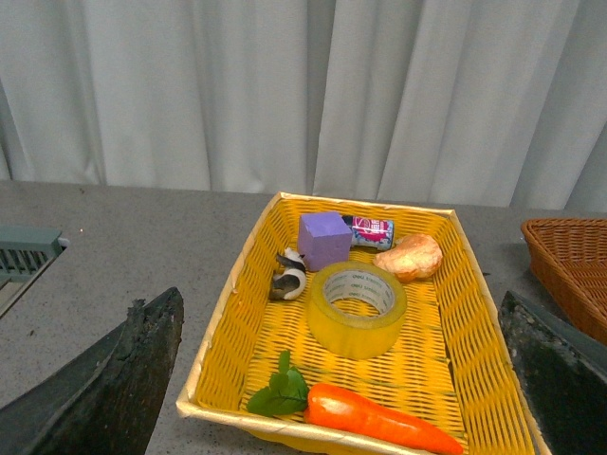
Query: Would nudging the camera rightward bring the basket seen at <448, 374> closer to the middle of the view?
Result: Yes.
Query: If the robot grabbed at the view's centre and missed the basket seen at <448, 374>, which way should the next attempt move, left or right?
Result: Right.
